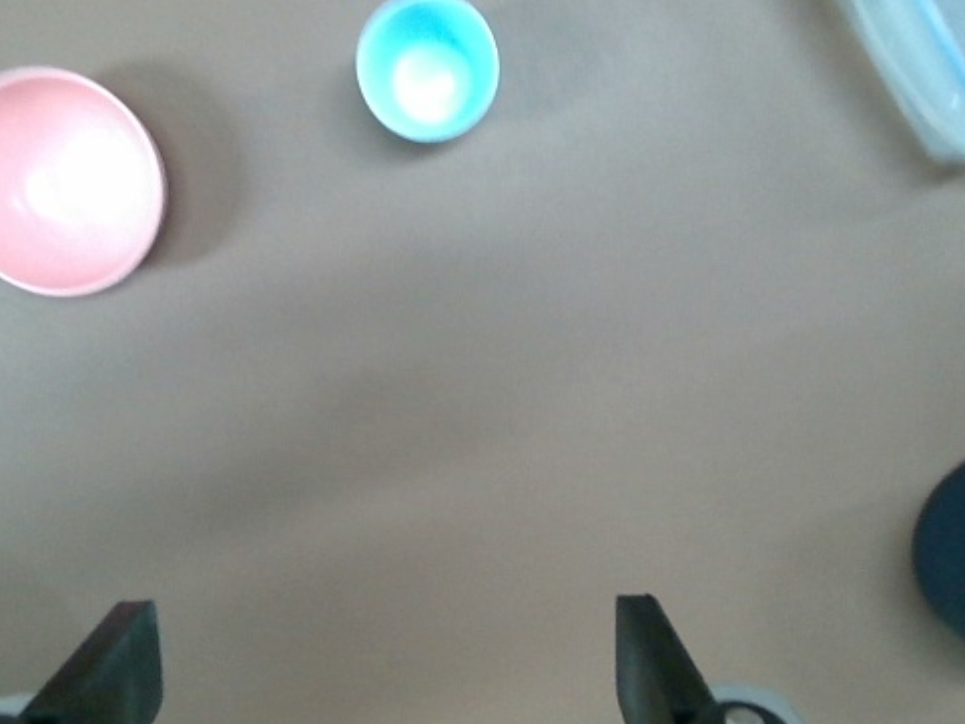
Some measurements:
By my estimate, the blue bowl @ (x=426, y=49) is 48.5 centimetres from the camera.
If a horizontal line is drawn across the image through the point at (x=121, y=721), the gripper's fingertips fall above it.
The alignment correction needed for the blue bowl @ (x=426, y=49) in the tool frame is 0.4 centimetres to the right and 19.3 centimetres up.
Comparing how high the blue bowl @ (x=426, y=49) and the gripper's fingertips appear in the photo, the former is higher.
